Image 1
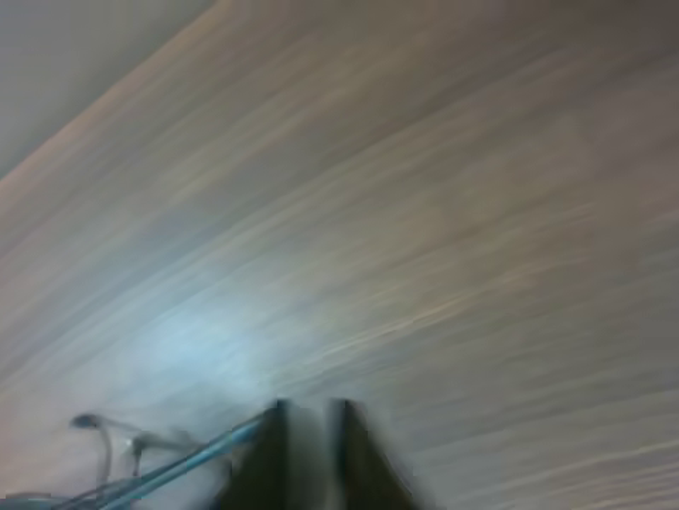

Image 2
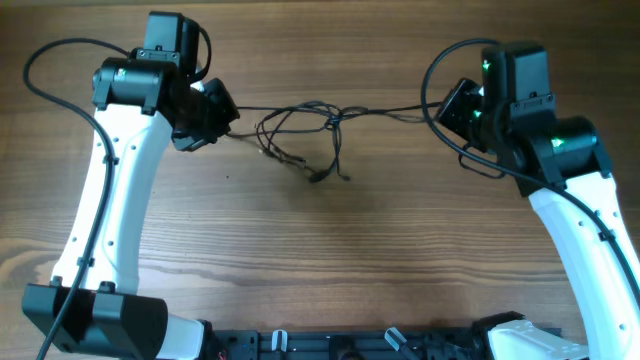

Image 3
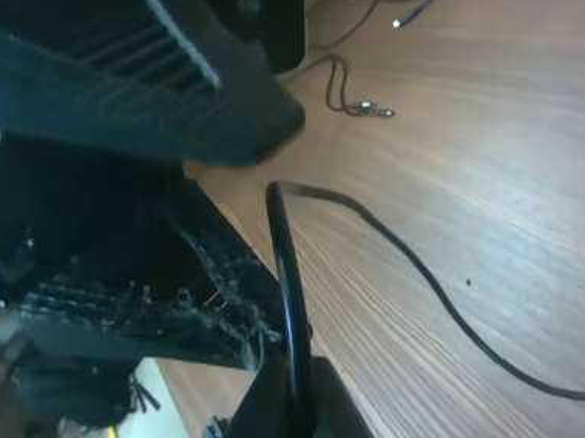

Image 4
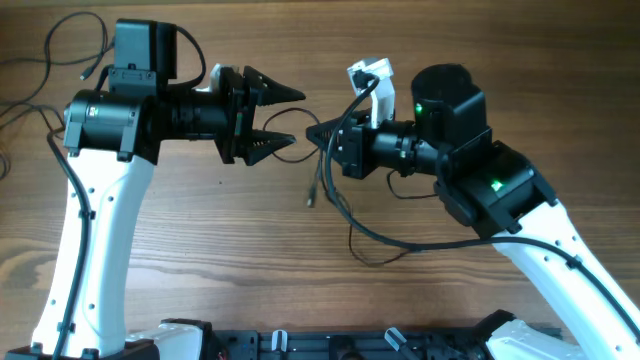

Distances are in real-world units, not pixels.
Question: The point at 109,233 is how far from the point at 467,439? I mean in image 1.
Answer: 15.8 inches

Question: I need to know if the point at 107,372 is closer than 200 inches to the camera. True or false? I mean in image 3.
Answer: True

